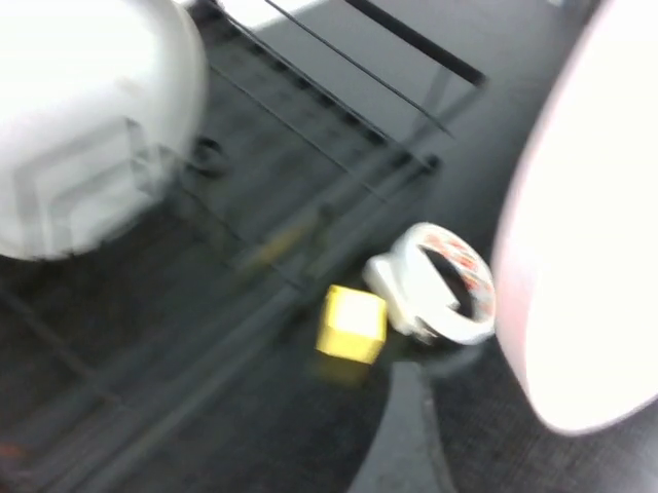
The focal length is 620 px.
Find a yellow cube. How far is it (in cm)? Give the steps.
Pixel: (353, 324)
Edge pixels: (346, 360), (361, 290)
Size in the image = sqrt((361 - 346)^2 + (360 - 290)^2) = 72 px
Actual size ≈ 5.5 cm
Distance = focal length * actual size / size in the image = 620 * 5.5 / 72 = 47.4 cm
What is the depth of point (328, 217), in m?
0.57
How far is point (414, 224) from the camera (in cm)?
58.8
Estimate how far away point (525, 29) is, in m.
0.89
